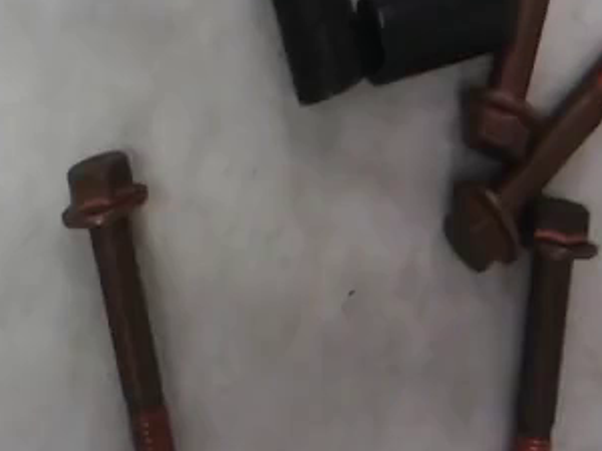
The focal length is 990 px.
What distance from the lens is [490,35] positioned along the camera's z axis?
0.674ft

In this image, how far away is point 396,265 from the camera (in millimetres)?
227

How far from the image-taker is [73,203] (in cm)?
19.0

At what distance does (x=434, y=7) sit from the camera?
0.200 metres

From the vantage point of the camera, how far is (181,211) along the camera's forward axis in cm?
21.4

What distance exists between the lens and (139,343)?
0.641 feet

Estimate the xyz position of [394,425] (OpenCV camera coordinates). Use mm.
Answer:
(21, 46, 233)

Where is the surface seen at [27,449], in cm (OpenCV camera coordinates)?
(-6.0, 4.9, 21.2)

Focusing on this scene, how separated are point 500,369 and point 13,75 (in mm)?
128

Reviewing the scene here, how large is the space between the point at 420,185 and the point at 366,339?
0.037 m

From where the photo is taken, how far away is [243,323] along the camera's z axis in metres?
0.221

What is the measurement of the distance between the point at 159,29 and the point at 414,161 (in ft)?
0.206

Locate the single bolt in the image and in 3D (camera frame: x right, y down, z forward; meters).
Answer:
(127,337), at (-0.034, 0.022, 0.194)

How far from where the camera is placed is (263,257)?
0.220 metres

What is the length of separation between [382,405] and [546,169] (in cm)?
6.4
